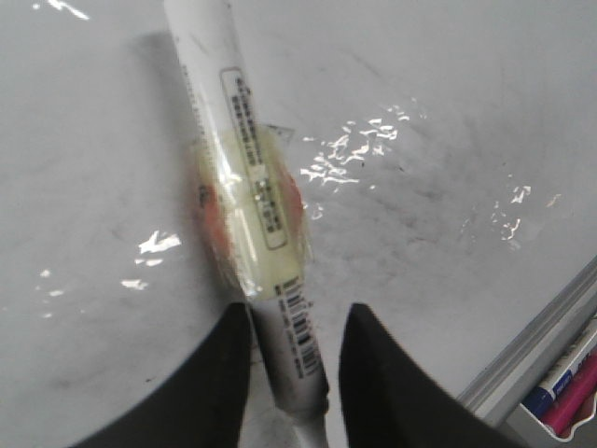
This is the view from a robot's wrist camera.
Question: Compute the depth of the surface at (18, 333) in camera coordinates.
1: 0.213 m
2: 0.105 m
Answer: 2

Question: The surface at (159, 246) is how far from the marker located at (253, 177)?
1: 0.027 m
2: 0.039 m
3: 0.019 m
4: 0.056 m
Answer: 2

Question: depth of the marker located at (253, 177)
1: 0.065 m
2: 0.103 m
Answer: 2

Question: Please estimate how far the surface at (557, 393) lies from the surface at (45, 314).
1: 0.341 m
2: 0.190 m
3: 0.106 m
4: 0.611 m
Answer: 2

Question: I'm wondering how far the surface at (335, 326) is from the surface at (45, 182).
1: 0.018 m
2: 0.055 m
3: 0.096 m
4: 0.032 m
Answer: 3

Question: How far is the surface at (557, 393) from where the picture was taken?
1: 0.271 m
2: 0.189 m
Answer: 2

